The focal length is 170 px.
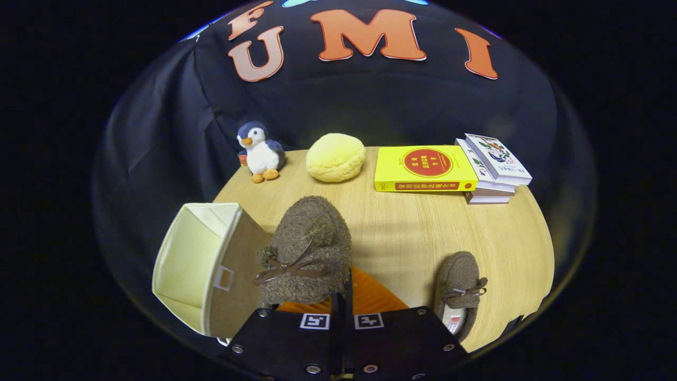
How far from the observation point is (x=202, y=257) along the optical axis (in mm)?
280

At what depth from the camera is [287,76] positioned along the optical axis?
0.489 metres

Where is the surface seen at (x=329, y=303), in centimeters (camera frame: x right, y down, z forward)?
(-0.9, 7.3, 8.6)

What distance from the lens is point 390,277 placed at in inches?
11.02

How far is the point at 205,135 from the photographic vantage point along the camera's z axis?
637 millimetres

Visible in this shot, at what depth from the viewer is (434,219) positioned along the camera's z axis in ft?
1.127

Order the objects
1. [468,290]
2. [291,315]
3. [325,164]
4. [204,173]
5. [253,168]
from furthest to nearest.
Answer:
1. [204,173]
2. [253,168]
3. [325,164]
4. [468,290]
5. [291,315]

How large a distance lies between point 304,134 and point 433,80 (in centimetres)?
58.0

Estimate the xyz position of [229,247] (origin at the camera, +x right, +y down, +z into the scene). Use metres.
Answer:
(-0.157, 0.078, 0.190)

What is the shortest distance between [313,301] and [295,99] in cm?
73.9

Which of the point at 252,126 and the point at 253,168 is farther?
the point at 253,168

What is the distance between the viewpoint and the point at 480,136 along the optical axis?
16.79 inches

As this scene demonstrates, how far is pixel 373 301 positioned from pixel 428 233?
0.948ft

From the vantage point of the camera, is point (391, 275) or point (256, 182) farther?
point (256, 182)

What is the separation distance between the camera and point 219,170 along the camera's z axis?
79.3 cm

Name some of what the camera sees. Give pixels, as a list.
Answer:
- storage box [203, 270]
- table [512, 272]

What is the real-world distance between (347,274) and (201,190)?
40.39 inches

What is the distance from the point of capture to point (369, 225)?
1.207 feet
